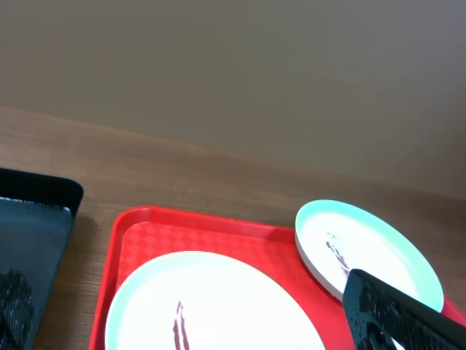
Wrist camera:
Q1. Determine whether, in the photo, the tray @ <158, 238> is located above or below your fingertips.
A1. Above.

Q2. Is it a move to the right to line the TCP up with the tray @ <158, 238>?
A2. No.

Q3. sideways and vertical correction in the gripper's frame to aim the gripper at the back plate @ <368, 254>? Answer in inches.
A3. Right by 9.7 inches, then down by 8.3 inches.

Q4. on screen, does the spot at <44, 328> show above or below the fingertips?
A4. Below.

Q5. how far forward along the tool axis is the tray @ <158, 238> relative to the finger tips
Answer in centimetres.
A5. Approx. 22.8 centimetres.

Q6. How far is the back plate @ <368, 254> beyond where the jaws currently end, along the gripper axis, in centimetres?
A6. Approx. 26.6 centimetres.

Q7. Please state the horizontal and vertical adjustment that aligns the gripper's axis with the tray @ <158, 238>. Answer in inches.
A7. Left by 1.3 inches, then down by 6.1 inches.

